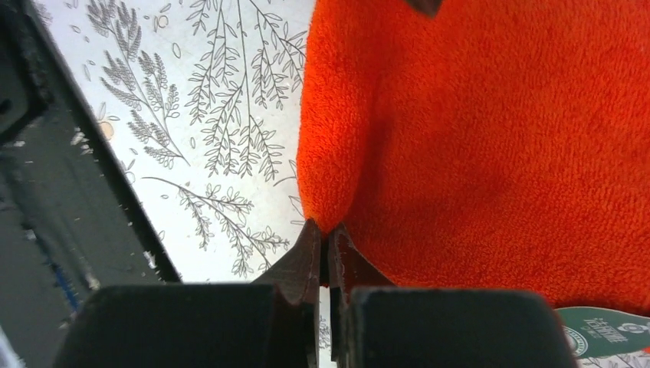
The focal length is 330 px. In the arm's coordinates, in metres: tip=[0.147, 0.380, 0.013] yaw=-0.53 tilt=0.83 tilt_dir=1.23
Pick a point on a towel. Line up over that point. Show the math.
Towel: at (474, 141)
Where the gripper would land: (328, 224)
Gap right in the picture: about 0.062 m
Gap up in the picture: about 0.037 m
Picture right, in the arm's axes = (cos(yaw), sin(yaw)) = (cos(-0.53), sin(-0.53)) = (0.863, -0.506)
Picture up, in the arm's axes = (-sin(yaw), cos(yaw)) = (0.506, 0.863)
Move = gap right * picture right + gap up * picture up = 0.062 * (0.863, -0.506) + 0.037 * (0.506, 0.863) = (0.072, 0.001) m
Target = tip + move = (0.147, 0.380) + (0.072, 0.001) = (0.219, 0.381) m
Length of the move = sqrt(0.072^2 + 0.001^2) = 0.072 m
Already lined up (within 0.02 m)? 0.072 >= 0.02, so no
